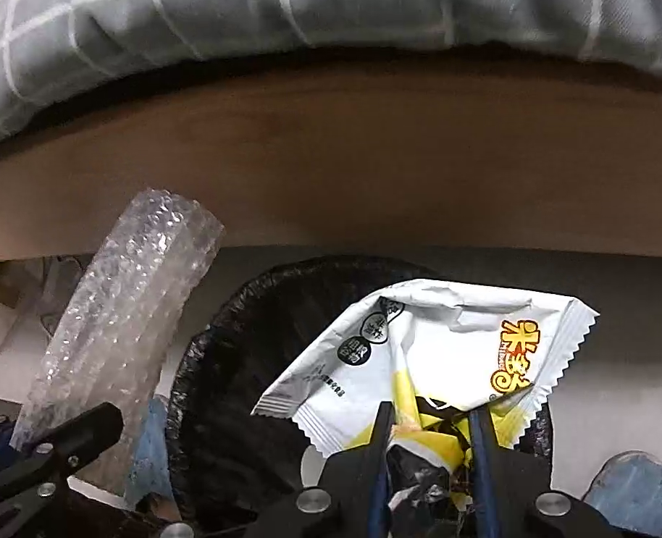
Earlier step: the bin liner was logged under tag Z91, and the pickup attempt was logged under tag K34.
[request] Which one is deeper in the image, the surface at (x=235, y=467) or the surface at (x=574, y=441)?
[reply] The surface at (x=574, y=441), by depth.
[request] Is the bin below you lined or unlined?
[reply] Lined with a black bag
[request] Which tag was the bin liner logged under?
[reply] The bin liner was logged under tag Z91.
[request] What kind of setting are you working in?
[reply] Beside a bed, above the floor
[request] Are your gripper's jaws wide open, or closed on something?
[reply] My gripper is closed on a white and yellow packet.
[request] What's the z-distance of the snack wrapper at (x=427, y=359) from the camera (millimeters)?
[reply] I'd estimate 111 millimeters.
